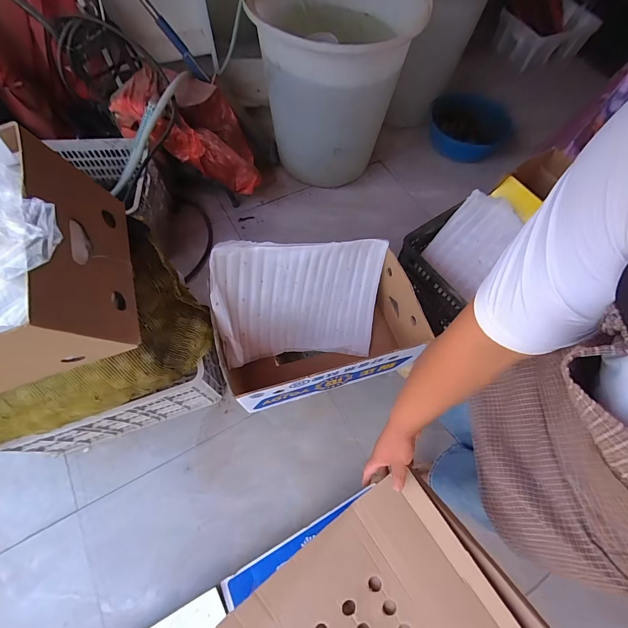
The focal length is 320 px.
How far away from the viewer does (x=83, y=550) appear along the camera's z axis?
93.2 centimetres

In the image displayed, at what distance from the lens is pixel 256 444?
108.5cm

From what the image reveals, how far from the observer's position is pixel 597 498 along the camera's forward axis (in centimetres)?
40.2

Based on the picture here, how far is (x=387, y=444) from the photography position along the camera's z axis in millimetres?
504

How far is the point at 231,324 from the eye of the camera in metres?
0.879

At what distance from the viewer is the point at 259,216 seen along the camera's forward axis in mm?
1653

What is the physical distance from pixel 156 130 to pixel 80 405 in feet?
4.099

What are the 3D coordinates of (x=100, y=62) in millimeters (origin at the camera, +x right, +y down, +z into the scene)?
(-1190, -1401, 1785)

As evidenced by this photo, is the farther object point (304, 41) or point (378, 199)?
point (378, 199)

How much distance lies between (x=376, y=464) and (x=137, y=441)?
893mm

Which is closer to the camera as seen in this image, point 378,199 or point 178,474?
point 178,474

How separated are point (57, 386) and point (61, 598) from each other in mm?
687

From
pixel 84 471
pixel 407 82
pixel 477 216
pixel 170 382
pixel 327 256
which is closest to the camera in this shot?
pixel 170 382

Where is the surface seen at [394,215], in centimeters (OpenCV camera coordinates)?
(44.1, -53.6, 174.9)

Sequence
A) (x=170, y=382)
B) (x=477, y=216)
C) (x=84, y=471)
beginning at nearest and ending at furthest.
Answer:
(x=170, y=382) < (x=84, y=471) < (x=477, y=216)

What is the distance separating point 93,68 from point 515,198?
2.272 m

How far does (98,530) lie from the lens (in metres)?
0.954

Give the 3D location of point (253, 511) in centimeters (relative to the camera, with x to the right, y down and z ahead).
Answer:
(-18.7, 61.2, 99.5)

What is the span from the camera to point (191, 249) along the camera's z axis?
1.622m

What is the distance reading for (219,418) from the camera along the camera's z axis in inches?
44.08

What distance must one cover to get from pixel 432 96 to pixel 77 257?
2.359m

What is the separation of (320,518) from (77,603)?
70.2cm

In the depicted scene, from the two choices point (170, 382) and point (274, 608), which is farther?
point (170, 382)
